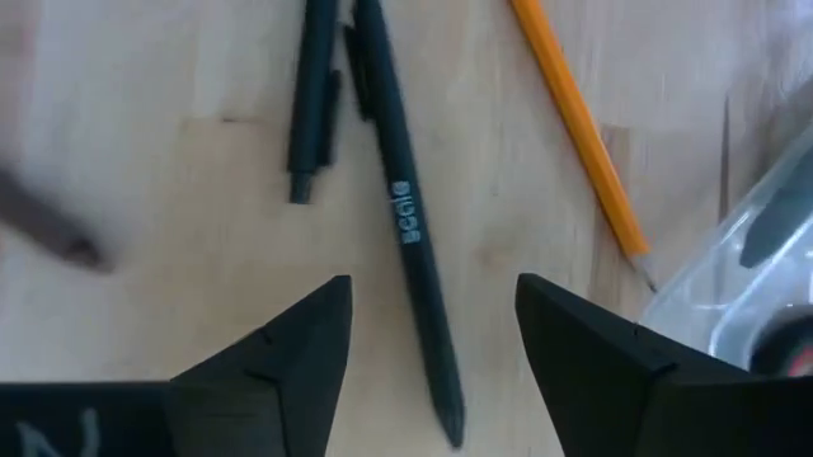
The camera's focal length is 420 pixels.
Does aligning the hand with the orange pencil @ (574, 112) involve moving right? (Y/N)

Y.

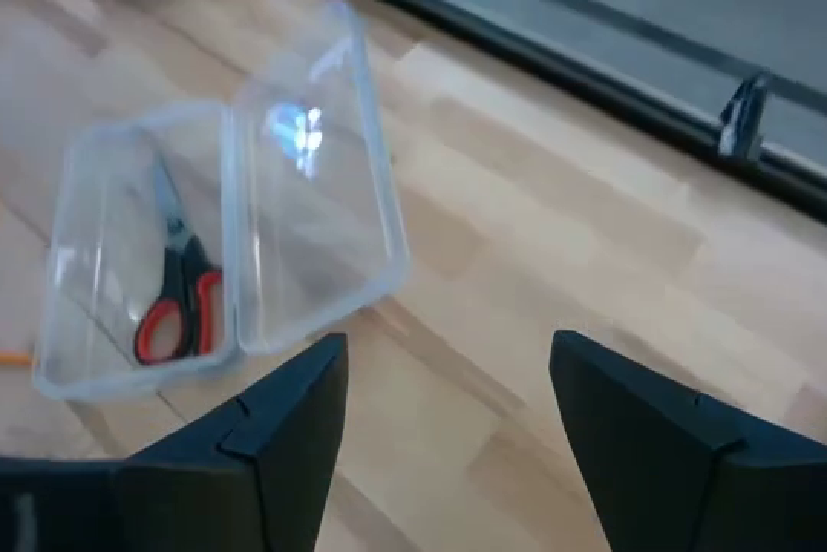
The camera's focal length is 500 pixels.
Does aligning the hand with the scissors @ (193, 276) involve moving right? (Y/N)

N.

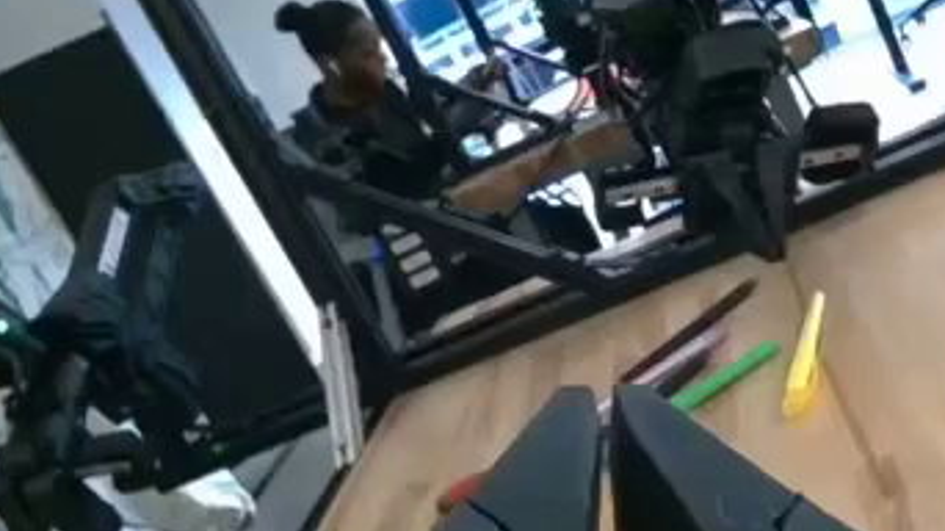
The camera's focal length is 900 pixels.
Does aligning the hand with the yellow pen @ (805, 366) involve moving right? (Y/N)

Y.

